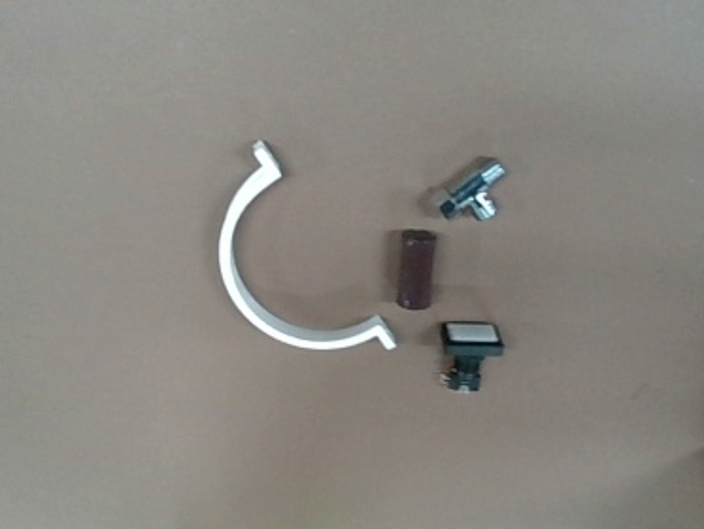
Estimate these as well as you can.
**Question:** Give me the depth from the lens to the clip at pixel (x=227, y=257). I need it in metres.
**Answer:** ~0.59 metres

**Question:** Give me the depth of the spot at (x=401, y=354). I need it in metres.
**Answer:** ~0.64 metres

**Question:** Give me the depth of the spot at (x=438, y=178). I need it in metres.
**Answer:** ~0.59 metres

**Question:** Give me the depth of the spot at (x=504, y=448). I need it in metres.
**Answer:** ~0.68 metres

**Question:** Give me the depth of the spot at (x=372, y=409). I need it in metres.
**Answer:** ~0.66 metres

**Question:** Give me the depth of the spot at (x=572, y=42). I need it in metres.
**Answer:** ~0.57 metres

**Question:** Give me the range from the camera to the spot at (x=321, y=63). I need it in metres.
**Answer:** ~0.56 metres

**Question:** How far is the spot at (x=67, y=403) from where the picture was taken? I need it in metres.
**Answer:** ~0.65 metres

